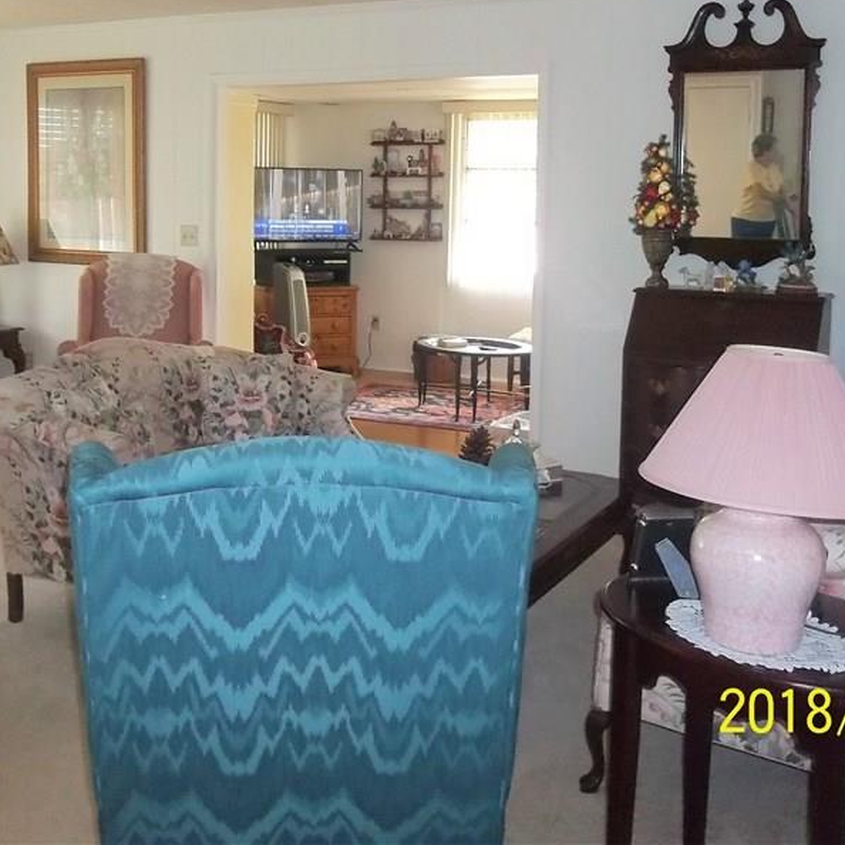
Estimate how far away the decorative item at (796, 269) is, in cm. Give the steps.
Edges: (797, 244), (797, 293)
True size ~ 20.6 cm
Apparent size = 293 - 244 = 49 px
Focal length ~ 1140 px
Depth = focal length * true size / apparent size = 1140 * 20.6 / 49 = 479.3 cm
